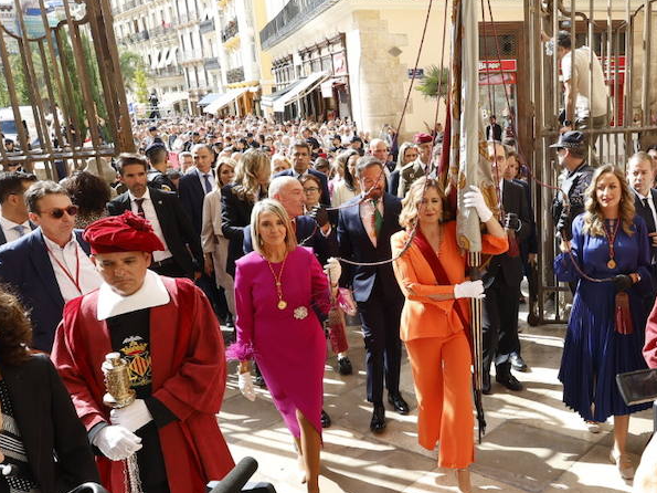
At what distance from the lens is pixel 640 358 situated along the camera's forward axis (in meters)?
3.92

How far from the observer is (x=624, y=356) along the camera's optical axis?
154 inches

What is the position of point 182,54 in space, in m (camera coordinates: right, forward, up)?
(-11.34, 62.99, 15.94)

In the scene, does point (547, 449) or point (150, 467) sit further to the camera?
point (547, 449)

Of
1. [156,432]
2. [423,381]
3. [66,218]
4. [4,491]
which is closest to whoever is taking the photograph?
[4,491]

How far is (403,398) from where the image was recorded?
207 inches

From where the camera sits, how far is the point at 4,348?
9.20ft

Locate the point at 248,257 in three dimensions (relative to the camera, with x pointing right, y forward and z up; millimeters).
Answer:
(-424, 4229, -73)

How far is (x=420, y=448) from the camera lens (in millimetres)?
4543

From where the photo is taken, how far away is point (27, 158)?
21.0 feet

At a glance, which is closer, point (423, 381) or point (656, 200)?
point (423, 381)

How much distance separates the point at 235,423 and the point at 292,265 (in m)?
1.83

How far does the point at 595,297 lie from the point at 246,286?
2.13m

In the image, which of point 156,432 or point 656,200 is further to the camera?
point 656,200

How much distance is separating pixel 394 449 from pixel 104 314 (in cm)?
221

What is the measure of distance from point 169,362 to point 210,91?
2215 inches

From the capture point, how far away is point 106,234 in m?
3.25

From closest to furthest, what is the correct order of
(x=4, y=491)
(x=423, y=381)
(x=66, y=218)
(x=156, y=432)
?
(x=4, y=491), (x=156, y=432), (x=423, y=381), (x=66, y=218)

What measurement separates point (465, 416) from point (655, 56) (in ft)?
46.6

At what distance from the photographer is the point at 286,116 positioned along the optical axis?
31674 mm

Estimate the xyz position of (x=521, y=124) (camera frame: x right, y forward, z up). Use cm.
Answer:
(178, 605, 112)

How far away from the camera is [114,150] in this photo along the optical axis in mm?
6740

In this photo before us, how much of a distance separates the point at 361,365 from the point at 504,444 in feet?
6.92
